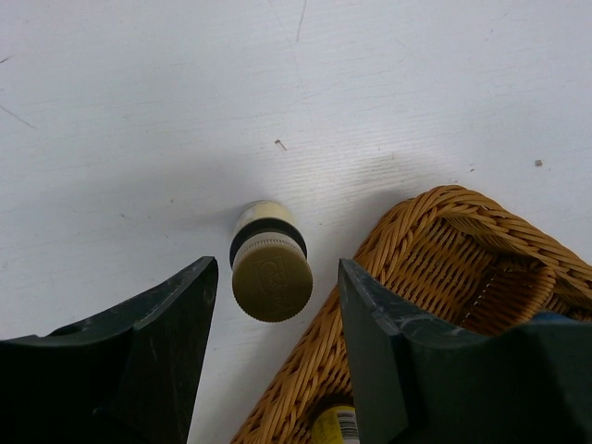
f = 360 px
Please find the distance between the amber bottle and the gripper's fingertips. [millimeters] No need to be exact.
26mm.
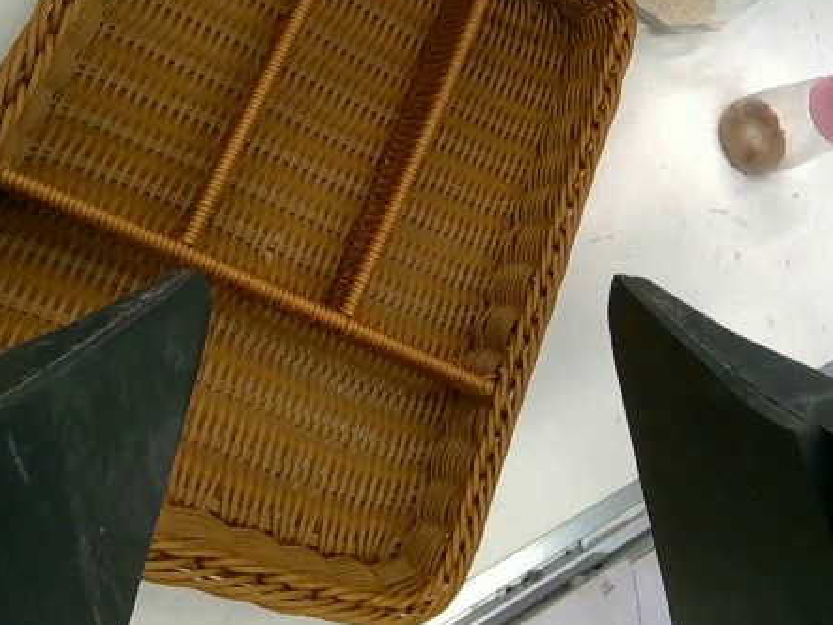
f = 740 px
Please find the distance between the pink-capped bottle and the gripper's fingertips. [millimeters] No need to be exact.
449mm.
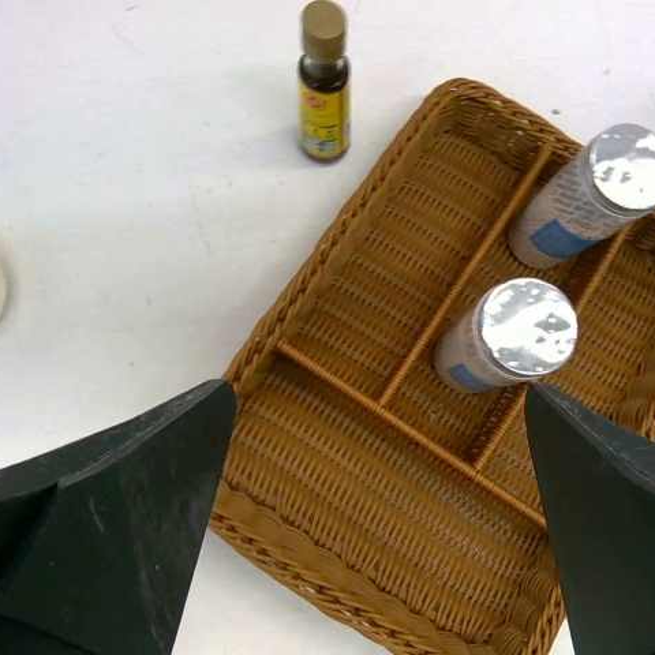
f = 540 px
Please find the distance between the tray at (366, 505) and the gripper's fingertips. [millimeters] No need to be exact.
297mm.
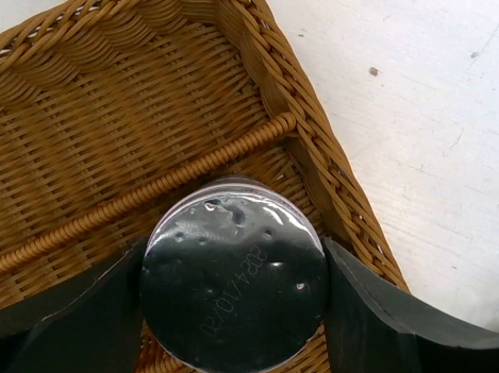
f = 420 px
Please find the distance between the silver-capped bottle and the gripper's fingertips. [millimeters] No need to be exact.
30mm.
